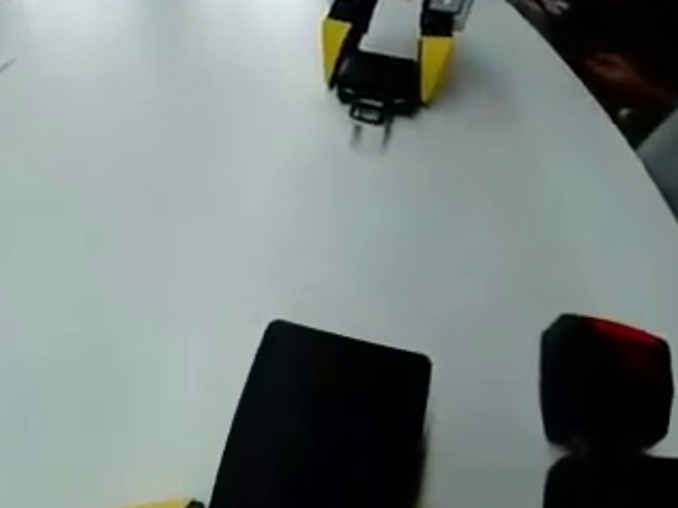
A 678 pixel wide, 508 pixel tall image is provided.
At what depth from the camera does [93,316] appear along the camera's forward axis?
5.92 inches

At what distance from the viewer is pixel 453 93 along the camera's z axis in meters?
0.307

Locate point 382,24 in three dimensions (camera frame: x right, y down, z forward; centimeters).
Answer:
(4.9, -23.4, 42.1)

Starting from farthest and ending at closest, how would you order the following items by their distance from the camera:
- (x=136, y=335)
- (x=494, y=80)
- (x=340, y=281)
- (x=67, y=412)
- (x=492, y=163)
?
(x=494, y=80), (x=492, y=163), (x=340, y=281), (x=136, y=335), (x=67, y=412)

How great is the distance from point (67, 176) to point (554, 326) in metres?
0.233

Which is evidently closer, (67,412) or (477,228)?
(67,412)

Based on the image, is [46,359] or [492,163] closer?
[46,359]

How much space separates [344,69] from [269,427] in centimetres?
23.2

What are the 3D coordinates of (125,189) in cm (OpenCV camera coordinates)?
(-10.1, -3.2, 19.9)

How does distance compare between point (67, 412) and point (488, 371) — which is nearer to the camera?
point (67, 412)

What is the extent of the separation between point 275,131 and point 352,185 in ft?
0.194

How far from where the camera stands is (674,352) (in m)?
0.174

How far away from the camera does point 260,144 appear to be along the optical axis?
233 millimetres

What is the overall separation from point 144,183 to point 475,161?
0.177 m

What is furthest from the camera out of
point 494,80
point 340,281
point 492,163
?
point 494,80

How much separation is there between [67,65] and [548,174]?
1.192 ft

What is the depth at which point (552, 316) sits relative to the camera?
7.03 inches

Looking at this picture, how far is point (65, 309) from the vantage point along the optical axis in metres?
0.150

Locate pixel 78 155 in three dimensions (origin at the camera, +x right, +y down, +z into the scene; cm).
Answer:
(-14.0, -5.7, 21.5)

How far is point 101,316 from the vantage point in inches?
5.94

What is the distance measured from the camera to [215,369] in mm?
144

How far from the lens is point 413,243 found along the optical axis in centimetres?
19.6

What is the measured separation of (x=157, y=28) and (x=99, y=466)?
38.3 cm
